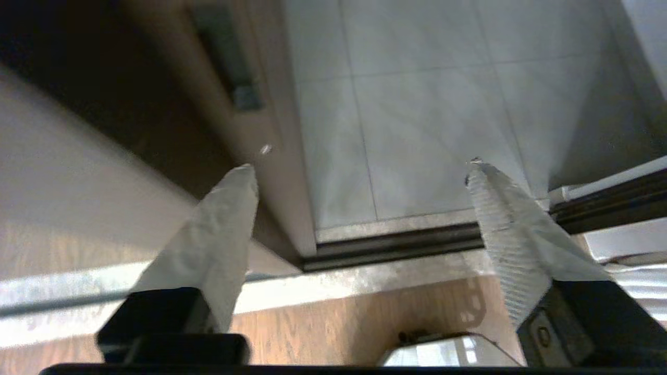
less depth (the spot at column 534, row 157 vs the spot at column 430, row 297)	the spot at column 430, row 297
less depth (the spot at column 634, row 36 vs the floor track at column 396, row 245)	the floor track at column 396, row 245
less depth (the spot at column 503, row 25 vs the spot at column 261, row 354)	the spot at column 261, row 354
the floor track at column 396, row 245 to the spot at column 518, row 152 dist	2.2 ft
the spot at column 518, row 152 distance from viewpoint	4.7 ft
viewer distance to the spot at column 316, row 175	4.5 ft
